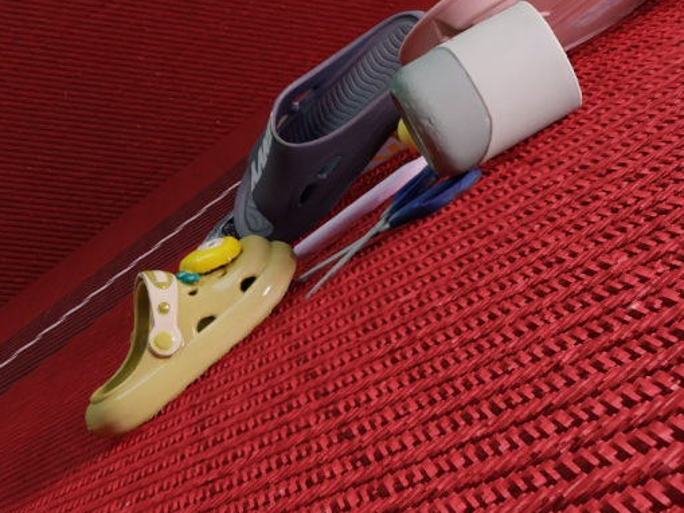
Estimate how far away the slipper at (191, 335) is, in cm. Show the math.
Opposite edges: (85, 424), (291, 246)
True size parallel to the image plane ≈ 19.3 cm
Size in the image = sqrt((291 - 85)^2 + (424 - 246)^2) = 272 px
Focal length ≈ 1230 px
Depth = focal length * true size / size in the image = 1230 * 19.3 / 272 = 87.3 cm
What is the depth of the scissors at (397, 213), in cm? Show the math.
Opposite edges: (308, 292), (479, 168)
True size parallel to the image plane ≈ 14.9 cm
Size in the image = sqrt((479 - 308)^2 + (292 - 168)^2) = 211 px
Depth = focal length * true size / size in the image = 1230 * 14.9 / 211 = 86.9 cm
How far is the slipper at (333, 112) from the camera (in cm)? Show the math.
Opposite edges: (411, 10), (248, 235)
True size parallel to the image plane ≈ 24.2 cm
Size in the image = sqrt((411 - 248)^2 + (235 - 10)^2) = 278 px
Depth = focal length * true size / size in the image = 1230 * 24.2 / 278 = 107.1 cm
